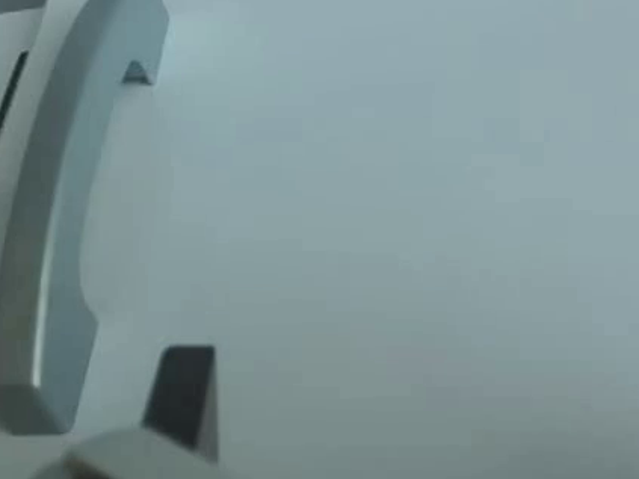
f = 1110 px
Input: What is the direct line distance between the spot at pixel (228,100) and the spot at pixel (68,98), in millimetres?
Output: 45 millimetres.
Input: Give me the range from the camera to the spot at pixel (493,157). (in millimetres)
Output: 266 millimetres.
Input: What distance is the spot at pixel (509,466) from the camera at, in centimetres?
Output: 21.5 centimetres.
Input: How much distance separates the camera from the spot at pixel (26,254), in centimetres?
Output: 25.5 centimetres.
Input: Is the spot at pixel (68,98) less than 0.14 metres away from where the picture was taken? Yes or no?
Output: No.
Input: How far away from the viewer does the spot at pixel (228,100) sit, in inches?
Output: 11.9 inches.
